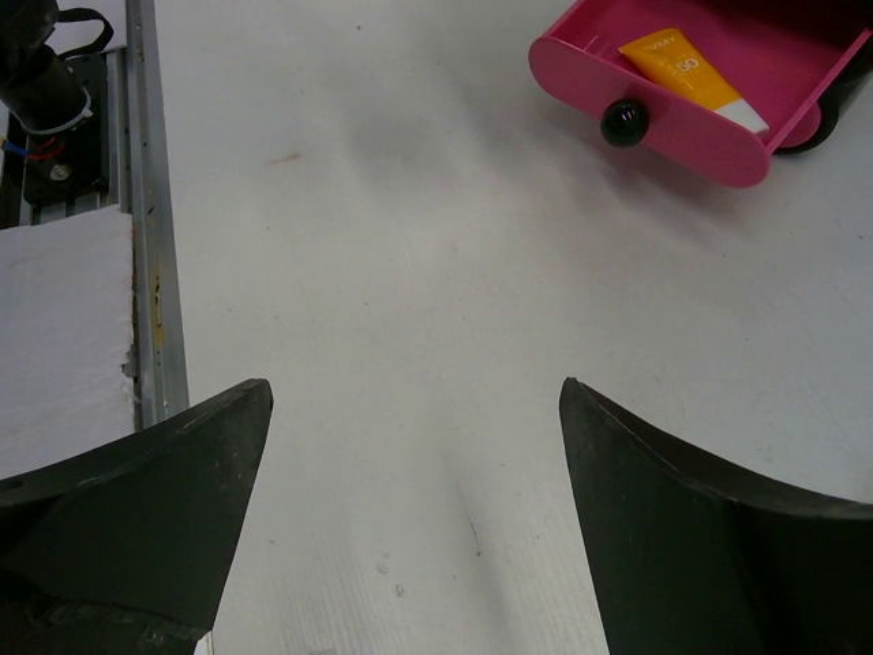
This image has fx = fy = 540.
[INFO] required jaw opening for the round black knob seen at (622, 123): 2.9 centimeters
